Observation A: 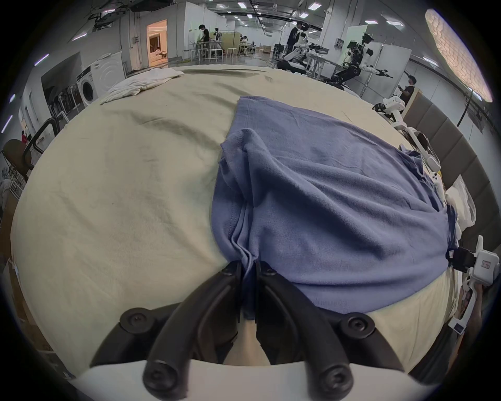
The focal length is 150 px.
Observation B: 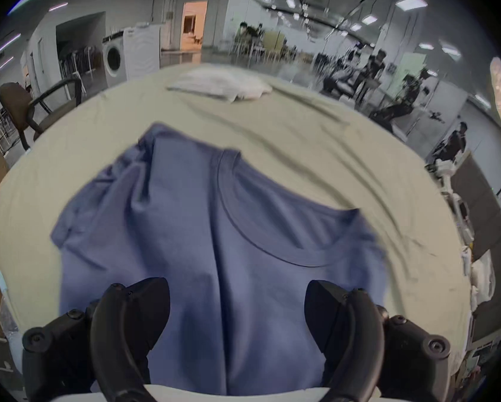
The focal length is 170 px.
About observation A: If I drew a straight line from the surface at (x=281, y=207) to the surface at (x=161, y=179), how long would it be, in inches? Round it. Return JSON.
{"value_in": 5}
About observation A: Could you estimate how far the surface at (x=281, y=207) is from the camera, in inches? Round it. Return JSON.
{"value_in": 6}
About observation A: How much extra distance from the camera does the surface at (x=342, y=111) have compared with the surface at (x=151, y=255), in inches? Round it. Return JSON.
{"value_in": 9}
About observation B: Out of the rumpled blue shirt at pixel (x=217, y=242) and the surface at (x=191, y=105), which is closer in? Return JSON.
{"value": "rumpled blue shirt at pixel (x=217, y=242)"}
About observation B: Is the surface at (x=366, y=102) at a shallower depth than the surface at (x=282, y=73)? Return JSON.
{"value": true}
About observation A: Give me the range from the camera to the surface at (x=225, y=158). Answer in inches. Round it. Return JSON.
{"value_in": 6}
